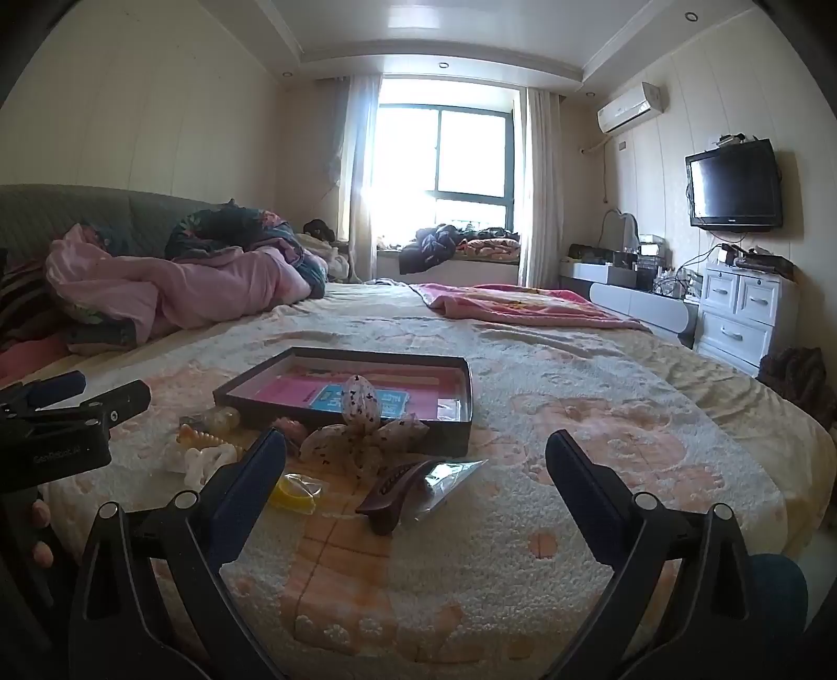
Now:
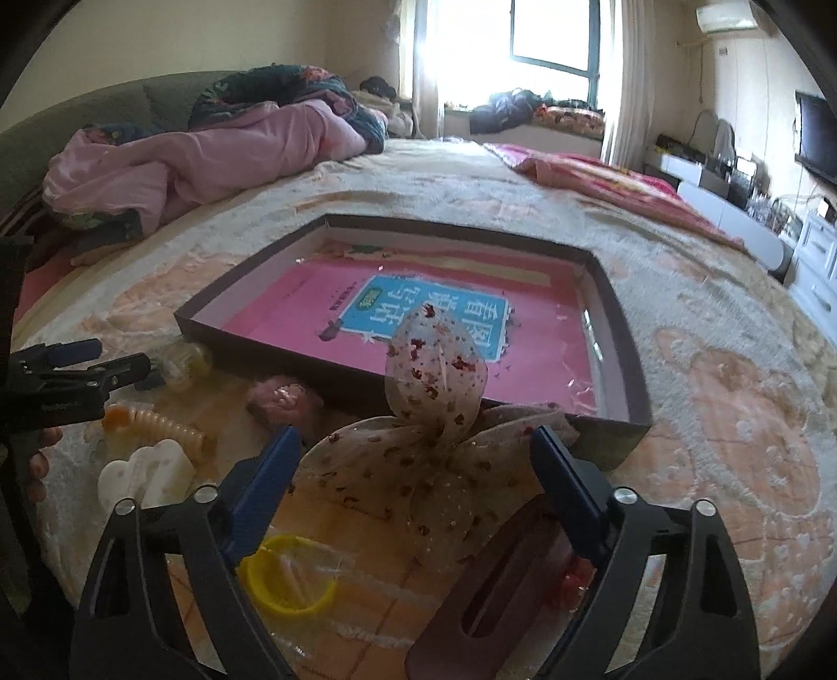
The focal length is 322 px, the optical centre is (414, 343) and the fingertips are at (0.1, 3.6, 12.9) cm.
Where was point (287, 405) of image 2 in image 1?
[294, 427]
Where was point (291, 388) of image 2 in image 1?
[294, 421]
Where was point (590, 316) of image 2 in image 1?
[460, 396]
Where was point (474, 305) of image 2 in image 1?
[387, 396]
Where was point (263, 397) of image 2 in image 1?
[281, 423]
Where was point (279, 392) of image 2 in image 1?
[289, 421]
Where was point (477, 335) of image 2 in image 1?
[388, 409]
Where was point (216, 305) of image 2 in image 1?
[238, 390]
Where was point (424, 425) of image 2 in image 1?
[357, 424]
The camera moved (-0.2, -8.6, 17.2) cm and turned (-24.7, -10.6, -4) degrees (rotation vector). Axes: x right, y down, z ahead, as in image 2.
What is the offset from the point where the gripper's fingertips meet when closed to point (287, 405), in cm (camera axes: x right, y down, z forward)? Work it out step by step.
Same point in image 1: (294, 427)
Lens distortion: small
With the camera's turn undone = (294, 427) rotated by (24.7, 10.6, 4) degrees = (359, 279)
Shift in y = 279 − 405 = -126 px
Pixels from centre = 279 − 343 = -64 px
Depth = (focal length × move down − pixels from centre × move ahead) ÷ shift = (322 × (-8.6) − (-64) × 17.2) ÷ (-126) = (-2769.2 − (-1100.8)) ÷ (-126) = -1668.4 ÷ (-126) = 13.2 cm
Right of the camera ≈ -5.6 cm
Down from the camera ≈ 2.7 cm
Offset = (right, down, depth) − fingertips = (-5.6, 2.7, 13.2) − (0.1, 3.6, 12.9) = (-5.7, -0.9, 0.3) cm
Between the fingers? no
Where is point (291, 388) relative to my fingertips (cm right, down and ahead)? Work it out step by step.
Same point in image 1: (294, 421)
Lens distortion: small
With the camera's turn undone = (294, 421) rotated by (24.7, 10.6, 4) degrees = (359, 273)
Shift in y = 273 − 388 = -115 px
Pixels from centre = 273 − 343 = -70 px
Depth = (focal length × move down − pixels from centre × move ahead) ÷ shift = (322 × (-8.6) − (-70) × 17.2) ÷ (-115) = (-2769.2 − (-1204)) ÷ (-115) = -1565.2 ÷ (-115) = 13.6 cm
Right of the camera ≈ -5.6 cm
Down from the camera ≈ 2.0 cm
Offset = (right, down, depth) − fingertips = (-5.6, 2.0, 13.6) − (0.1, 3.6, 12.9) = (-5.7, -1.6, 0.7) cm
Between the fingers? no
